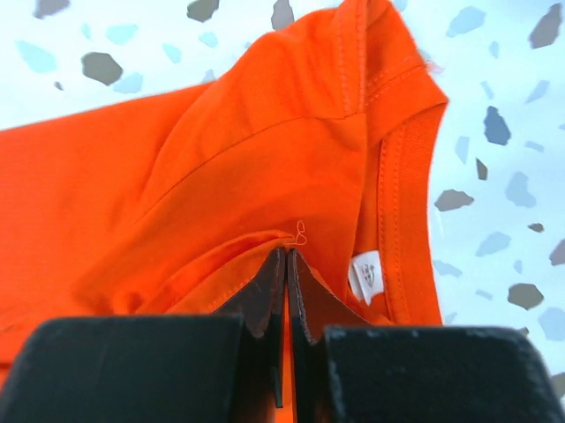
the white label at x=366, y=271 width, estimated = 18 millimeters
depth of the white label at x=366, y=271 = 191 millimeters
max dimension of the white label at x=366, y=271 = 29 millimeters
